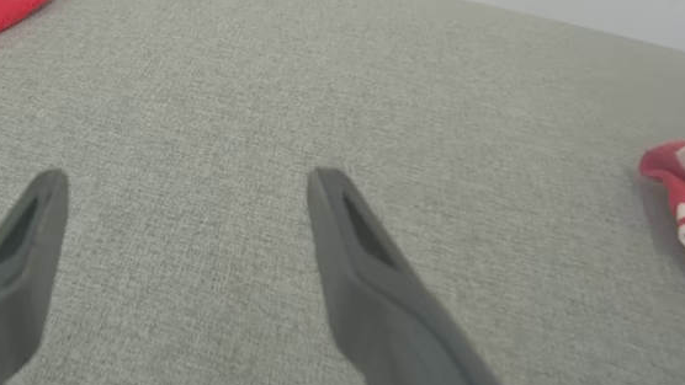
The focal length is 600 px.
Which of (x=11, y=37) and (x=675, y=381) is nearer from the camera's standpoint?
(x=675, y=381)

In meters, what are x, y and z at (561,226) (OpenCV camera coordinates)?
(0.081, 0.013, 0.258)

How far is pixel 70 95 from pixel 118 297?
108 mm

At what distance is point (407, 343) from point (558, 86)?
0.299m

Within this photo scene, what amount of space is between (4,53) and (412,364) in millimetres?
261

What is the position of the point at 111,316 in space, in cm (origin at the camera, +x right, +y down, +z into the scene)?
(-7.1, 3.9, 17.8)

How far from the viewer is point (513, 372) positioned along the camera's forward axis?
20.6cm

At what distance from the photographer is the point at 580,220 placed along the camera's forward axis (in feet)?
0.868

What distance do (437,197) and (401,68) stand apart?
99 millimetres

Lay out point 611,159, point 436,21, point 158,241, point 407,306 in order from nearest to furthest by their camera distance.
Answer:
point 407,306 < point 158,241 < point 611,159 < point 436,21

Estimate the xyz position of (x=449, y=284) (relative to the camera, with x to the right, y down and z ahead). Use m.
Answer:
(0.035, 0.031, 0.223)

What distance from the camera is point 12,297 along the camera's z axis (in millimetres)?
75

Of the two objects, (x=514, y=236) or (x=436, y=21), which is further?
(x=436, y=21)

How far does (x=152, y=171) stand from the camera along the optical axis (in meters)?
0.223

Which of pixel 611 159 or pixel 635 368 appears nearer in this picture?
pixel 635 368

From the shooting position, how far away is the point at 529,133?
304 mm

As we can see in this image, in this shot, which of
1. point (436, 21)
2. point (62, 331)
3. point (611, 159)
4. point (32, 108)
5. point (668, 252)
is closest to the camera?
point (62, 331)

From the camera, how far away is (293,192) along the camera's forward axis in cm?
23.3

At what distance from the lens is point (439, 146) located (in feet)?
0.909

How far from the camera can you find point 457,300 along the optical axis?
0.219m

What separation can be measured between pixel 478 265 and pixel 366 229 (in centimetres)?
14.2

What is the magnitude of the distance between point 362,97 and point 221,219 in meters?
0.109

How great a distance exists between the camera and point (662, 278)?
0.252 metres
